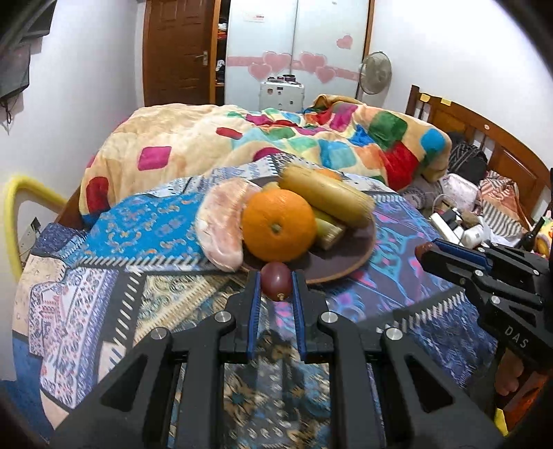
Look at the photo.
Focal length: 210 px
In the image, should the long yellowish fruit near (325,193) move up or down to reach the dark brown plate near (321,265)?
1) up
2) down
2) down
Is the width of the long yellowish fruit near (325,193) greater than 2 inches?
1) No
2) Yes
1) No
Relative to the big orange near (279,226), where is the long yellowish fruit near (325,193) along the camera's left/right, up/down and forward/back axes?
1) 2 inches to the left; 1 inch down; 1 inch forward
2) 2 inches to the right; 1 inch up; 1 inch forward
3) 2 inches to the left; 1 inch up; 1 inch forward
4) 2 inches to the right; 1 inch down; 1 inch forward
2) 2 inches to the right; 1 inch up; 1 inch forward
